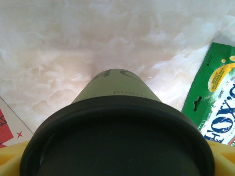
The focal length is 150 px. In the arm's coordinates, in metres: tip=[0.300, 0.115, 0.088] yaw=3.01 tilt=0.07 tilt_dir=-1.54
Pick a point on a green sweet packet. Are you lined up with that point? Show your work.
Green sweet packet: pixel (216, 96)
Where the gripper would land: (118, 94)
Gap right in the picture ≈ 0.100 m
Gap up in the picture ≈ 0.006 m
Picture right, in the arm's axes = (cos(yaw), sin(yaw)) = (cos(3.01), sin(3.01)) = (-0.991, 0.131)
Picture up, in the arm's axes = (-sin(yaw), cos(yaw)) = (-0.131, -0.991)
Move = gap right × picture right + gap up × picture up = 0.100 × (-0.991, 0.131) + 0.006 × (-0.131, -0.991) = (-0.100, 0.007) m
New position = tip + move = (0.300, 0.115) + (-0.100, 0.007) = (0.200, 0.122) m
Length of the move = √((-0.100)² + 0.007²) = 0.100 m
Lined up (within 0.02 m)? 0.100 ≥ 0.02, so no
